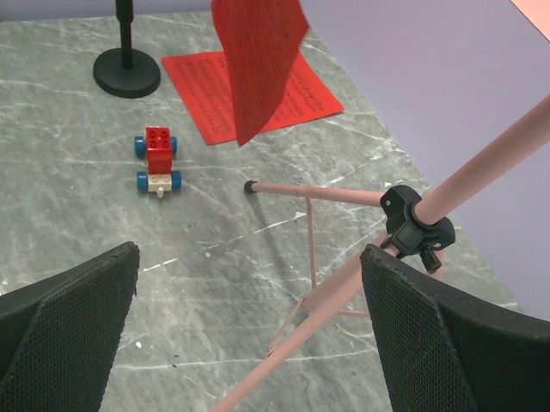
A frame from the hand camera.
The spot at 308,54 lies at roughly 0.810 metres from the camera.
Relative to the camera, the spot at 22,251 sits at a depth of 0.441 metres.
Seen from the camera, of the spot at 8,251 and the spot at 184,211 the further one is the spot at 184,211.
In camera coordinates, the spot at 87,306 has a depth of 0.105 metres.
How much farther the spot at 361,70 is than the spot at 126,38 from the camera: 0.225 metres.
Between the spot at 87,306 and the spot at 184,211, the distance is 0.436 metres.
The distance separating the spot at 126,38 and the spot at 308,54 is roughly 0.394 metres.
